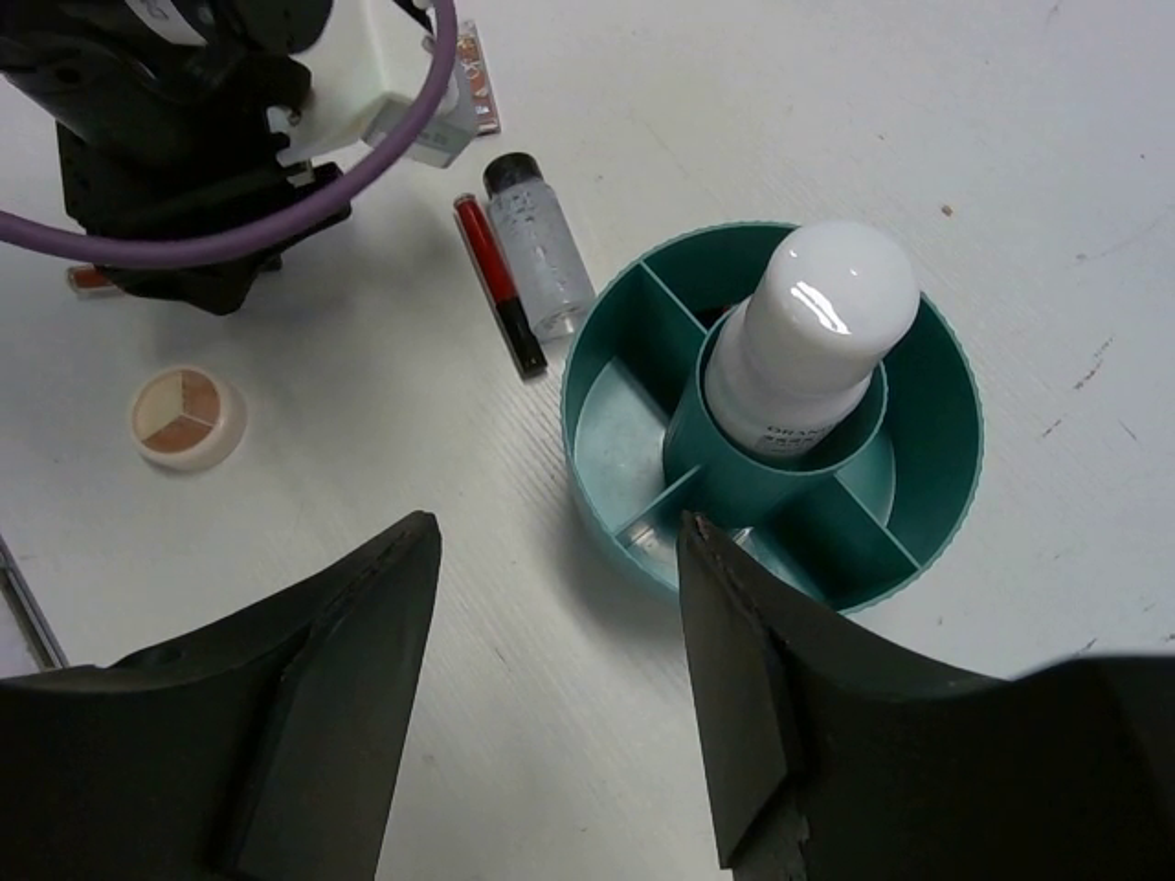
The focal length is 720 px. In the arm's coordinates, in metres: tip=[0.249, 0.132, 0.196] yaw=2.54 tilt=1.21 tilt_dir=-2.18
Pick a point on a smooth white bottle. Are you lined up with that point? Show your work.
Smooth white bottle: at (808, 331)
Where the gripper would land, going straight down: (566, 615)
Error right in the picture: about 0.056 m
Error up in the picture: about 0.048 m
Picture right, in the arm's axes = (cos(yaw), sin(yaw)) = (cos(2.54), sin(2.54)) = (-0.824, 0.566)
Picture up, in the arm's axes = (-sin(yaw), cos(yaw)) = (-0.566, -0.824)
Move = error right * picture right + error up * picture up = 0.056 * (-0.824, 0.566) + 0.048 * (-0.566, -0.824) = (-0.073, -0.008) m
Goal = tip + move = (0.249, 0.132) + (-0.073, -0.008) = (0.176, 0.124) m
Length of the move = sqrt((-0.073)^2 + (-0.008)^2) = 0.073 m
Lined up (within 0.02 m)? 0.073 >= 0.02, so no
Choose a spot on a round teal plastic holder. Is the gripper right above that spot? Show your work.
Round teal plastic holder: at (962, 434)
Where the gripper would land, going straight down: (566, 615)
Error right in the picture: about 0.143 m
Error up in the picture: about 0.058 m
Picture right, in the arm's axes = (cos(yaw), sin(yaw)) = (cos(2.54), sin(2.54)) = (-0.824, 0.566)
Picture up, in the arm's axes = (-sin(yaw), cos(yaw)) = (-0.566, -0.824)
Move = error right * picture right + error up * picture up = 0.143 * (-0.824, 0.566) + 0.058 * (-0.566, -0.824) = (-0.151, 0.033) m
Goal = tip + move = (0.249, 0.132) + (-0.151, 0.033) = (0.098, 0.165) m
Length of the move = sqrt((-0.151)^2 + 0.033^2) = 0.155 m
Lined up (within 0.02 m)? 0.155 >= 0.02, so no
